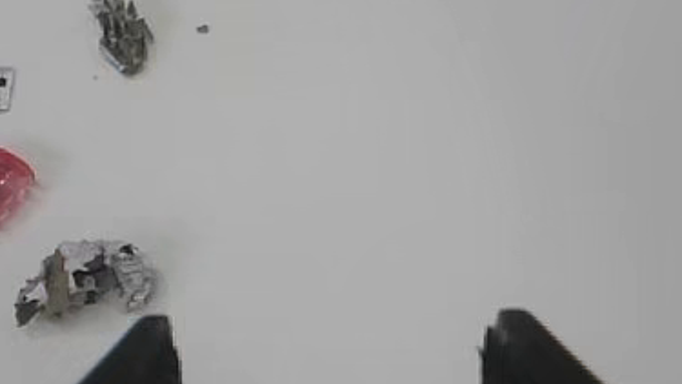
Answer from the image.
**Question:** What is the Euclidean distance from the gripper fingertips to the scraps seen at 86,277? (in meters) Just the number.
**Answer:** 0.251

